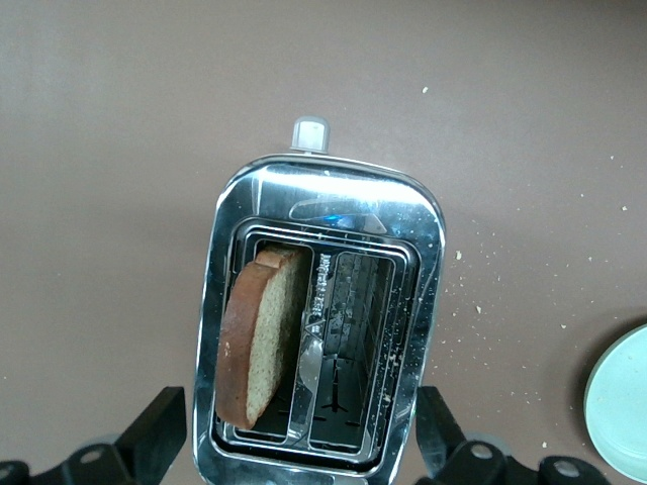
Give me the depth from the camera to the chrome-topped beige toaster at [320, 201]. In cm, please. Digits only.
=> 24
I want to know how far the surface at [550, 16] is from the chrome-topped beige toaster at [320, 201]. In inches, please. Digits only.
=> 13
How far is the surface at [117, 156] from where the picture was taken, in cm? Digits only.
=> 42
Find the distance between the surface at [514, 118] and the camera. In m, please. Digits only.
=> 0.40
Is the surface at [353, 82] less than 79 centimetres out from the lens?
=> yes
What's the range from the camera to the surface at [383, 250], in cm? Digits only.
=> 24
